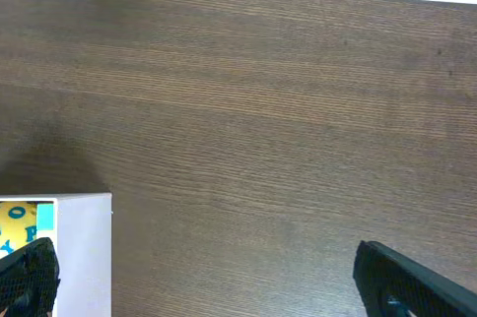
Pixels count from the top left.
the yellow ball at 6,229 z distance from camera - 28.9 cm.
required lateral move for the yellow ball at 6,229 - Left.
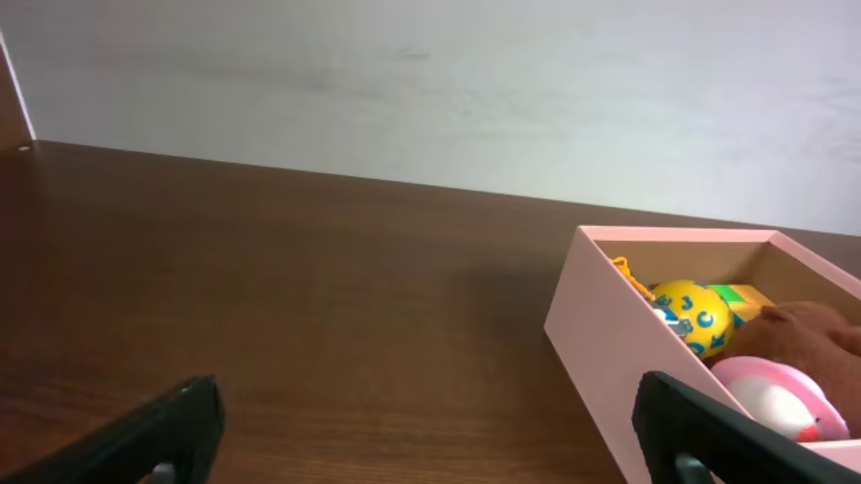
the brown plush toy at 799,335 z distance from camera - 28.8 cm.
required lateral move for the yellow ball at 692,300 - Right.
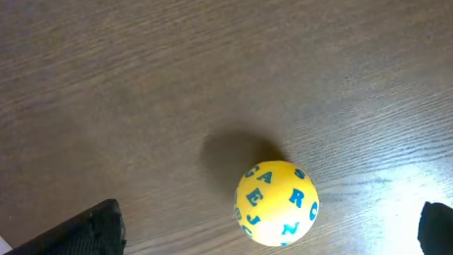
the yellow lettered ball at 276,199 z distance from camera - 22.8 cm.
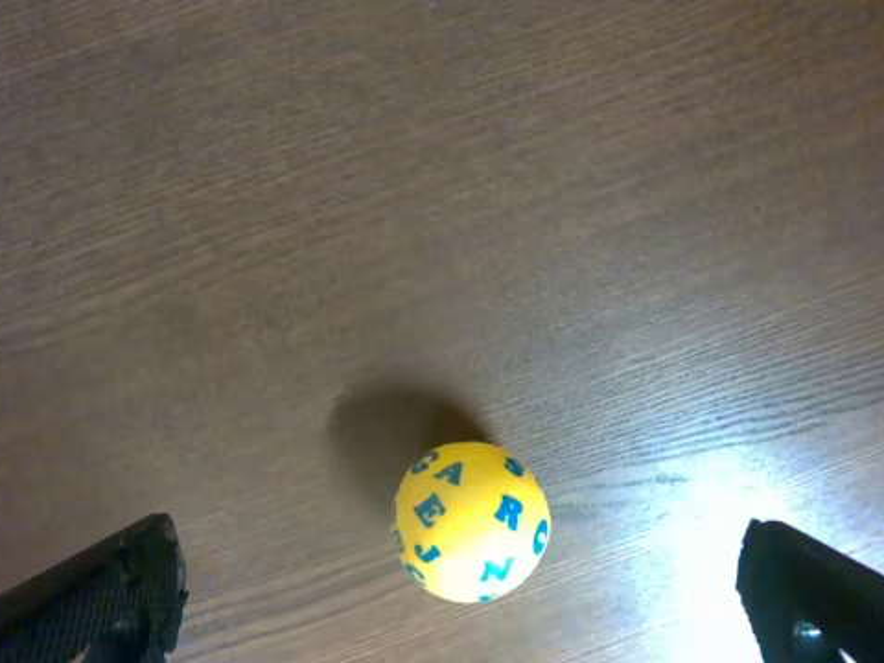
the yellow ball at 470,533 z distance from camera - 22.5 cm.
